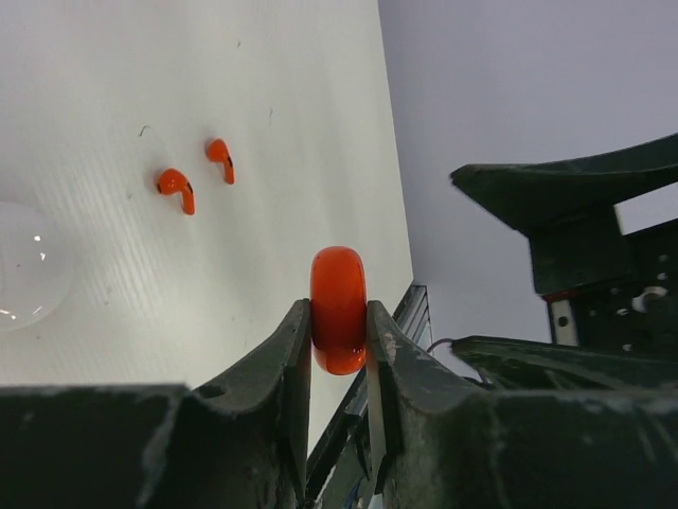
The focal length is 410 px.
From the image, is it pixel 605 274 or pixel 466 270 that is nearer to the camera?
pixel 605 274

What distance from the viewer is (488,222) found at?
724 mm

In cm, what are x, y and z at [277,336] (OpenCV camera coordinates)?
(-1.8, 2.1, 10.6)

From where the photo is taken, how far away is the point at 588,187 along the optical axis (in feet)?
0.67

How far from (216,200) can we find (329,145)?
0.653 feet

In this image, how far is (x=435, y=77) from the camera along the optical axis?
0.68m

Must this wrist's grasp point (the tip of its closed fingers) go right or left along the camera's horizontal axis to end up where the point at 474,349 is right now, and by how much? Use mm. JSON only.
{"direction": "right", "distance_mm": 52}

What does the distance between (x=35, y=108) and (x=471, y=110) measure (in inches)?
24.62

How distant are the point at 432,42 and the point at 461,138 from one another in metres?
0.16

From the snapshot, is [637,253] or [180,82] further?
[180,82]

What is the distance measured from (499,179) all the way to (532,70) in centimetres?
52.1

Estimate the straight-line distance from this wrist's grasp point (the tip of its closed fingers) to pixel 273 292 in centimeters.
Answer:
20.3

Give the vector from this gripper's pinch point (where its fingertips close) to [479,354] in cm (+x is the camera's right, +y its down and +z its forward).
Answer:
(5.4, 2.0, 1.0)

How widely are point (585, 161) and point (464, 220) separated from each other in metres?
0.54

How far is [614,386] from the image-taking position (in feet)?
0.49

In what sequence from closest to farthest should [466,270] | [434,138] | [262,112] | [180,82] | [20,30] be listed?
[20,30]
[180,82]
[262,112]
[434,138]
[466,270]

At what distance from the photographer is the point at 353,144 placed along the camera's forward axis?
0.51 metres

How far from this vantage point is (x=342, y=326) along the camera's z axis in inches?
5.54

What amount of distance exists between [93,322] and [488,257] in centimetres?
66.7

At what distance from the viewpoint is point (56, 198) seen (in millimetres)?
185

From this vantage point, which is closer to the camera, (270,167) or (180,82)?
(180,82)

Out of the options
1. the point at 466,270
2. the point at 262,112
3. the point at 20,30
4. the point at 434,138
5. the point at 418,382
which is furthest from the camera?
the point at 466,270

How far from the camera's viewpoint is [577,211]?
0.22m

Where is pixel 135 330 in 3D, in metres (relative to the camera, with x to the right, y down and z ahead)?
(-0.113, 0.041, 0.221)

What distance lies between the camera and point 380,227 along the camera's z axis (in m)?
0.60

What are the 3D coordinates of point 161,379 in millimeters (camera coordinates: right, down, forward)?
(-106, 72, 236)

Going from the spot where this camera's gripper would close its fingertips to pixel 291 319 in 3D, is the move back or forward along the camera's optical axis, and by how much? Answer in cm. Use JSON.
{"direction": "back", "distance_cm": 2.8}
